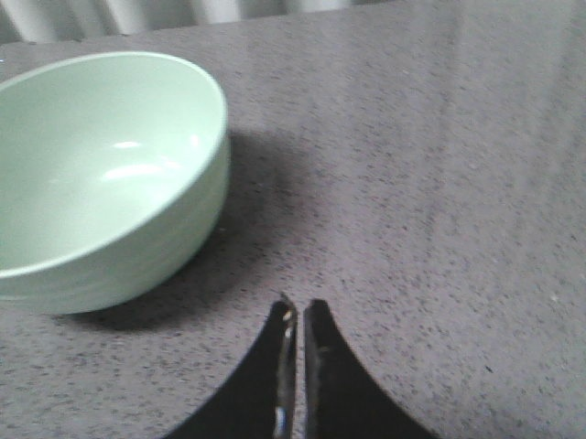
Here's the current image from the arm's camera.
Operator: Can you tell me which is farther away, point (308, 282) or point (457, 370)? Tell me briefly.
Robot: Point (308, 282).
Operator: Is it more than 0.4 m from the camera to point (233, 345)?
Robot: Nope.
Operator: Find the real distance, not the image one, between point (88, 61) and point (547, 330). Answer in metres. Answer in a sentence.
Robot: I get 0.346 m.
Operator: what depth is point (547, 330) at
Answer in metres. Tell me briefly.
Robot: Around 0.247 m.
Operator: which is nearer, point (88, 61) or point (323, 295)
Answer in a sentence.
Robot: It's point (323, 295).
